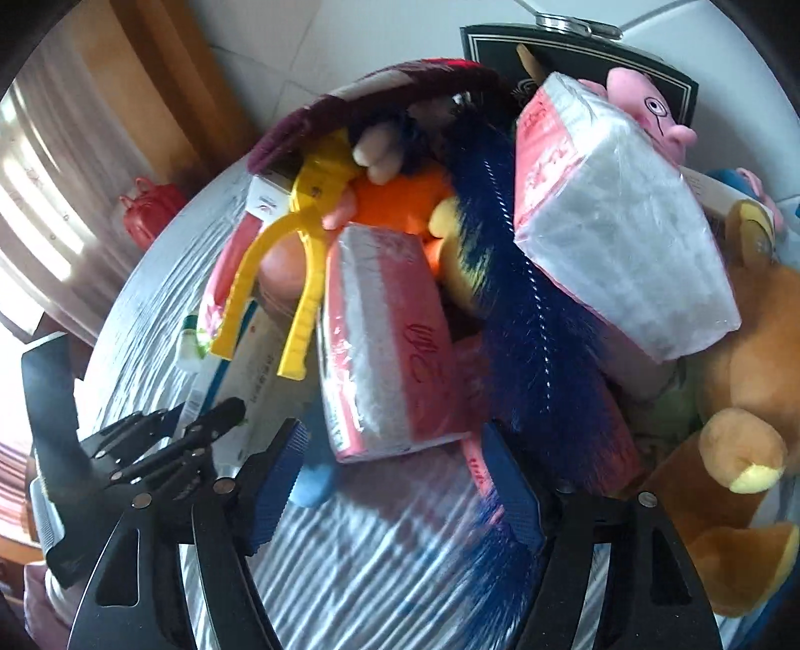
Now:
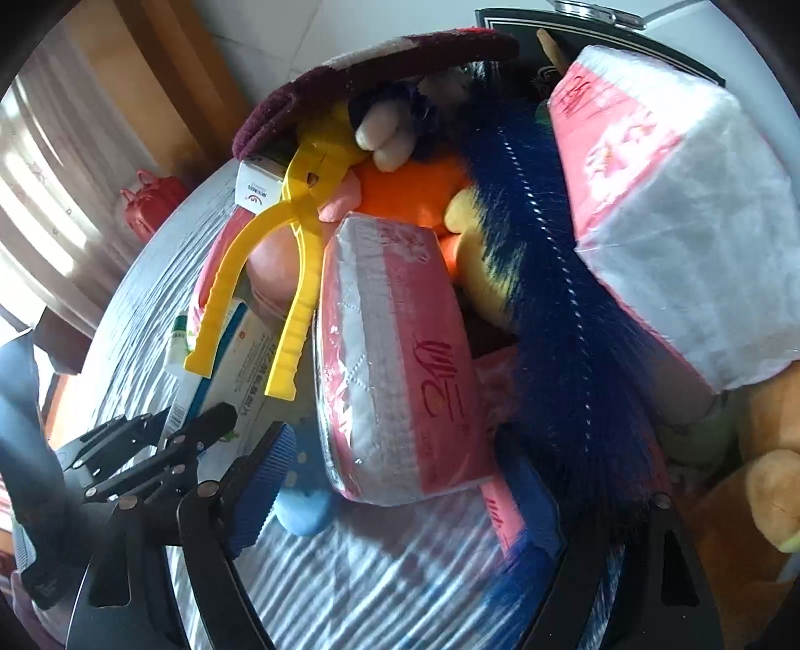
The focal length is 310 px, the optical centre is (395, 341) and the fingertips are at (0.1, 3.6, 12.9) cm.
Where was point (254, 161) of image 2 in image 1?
[266, 176]
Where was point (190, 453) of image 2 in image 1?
[206, 440]
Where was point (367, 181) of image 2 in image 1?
[362, 193]
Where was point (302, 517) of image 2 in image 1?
[308, 490]
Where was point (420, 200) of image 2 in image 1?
[407, 210]
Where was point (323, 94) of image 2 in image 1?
[335, 122]
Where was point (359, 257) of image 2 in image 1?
[358, 259]
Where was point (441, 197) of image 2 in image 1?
[425, 207]
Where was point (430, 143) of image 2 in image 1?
[416, 159]
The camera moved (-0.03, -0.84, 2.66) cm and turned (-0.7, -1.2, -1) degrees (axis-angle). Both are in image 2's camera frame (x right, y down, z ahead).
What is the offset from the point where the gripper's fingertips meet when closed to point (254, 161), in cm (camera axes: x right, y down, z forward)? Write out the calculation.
Same point in image 1: (266, 176)
Lens distortion: too large to triangulate
Depth by eye ~ 14.7 cm
Right of the camera ~ -8.3 cm
Down from the camera ~ -10.6 cm
From the fingertips = (right, down, depth) - fingertips = (-8.3, -10.6, 14.7) - (0.1, 3.6, 12.9) = (-8.4, -14.2, 1.8) cm
Between the fingers? no
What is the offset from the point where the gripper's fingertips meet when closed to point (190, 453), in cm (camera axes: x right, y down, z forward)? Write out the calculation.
Same point in image 1: (206, 440)
Lens distortion: too large to triangulate
Depth by eye ~ 11.3 cm
Right of the camera ~ -9.5 cm
Down from the camera ~ 5.2 cm
From the fingertips = (right, down, depth) - fingertips = (-9.5, 5.2, 11.3) - (0.1, 3.6, 12.9) = (-9.6, 1.6, -1.6) cm
Between the fingers? no
